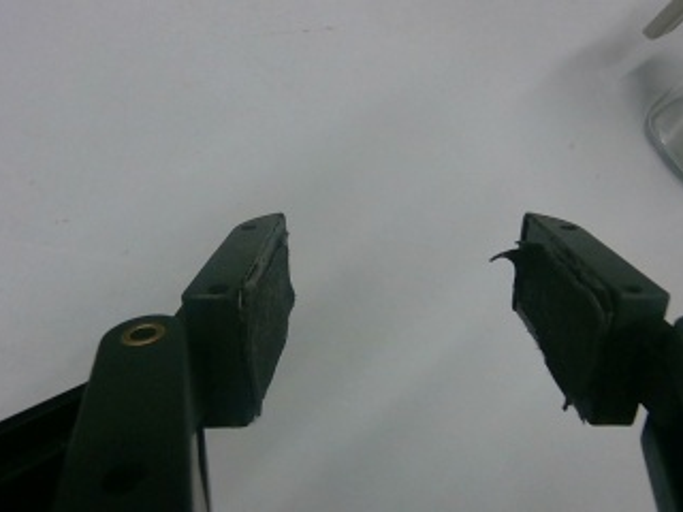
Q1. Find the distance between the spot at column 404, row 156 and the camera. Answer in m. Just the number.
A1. 0.244

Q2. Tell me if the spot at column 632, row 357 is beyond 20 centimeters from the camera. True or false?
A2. false

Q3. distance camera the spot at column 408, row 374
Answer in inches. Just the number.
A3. 8.0

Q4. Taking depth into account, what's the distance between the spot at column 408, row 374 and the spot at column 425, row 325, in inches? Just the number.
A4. 0.9

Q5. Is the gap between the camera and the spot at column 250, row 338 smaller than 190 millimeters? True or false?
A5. true

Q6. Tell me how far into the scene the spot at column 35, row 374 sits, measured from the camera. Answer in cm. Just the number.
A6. 19.2

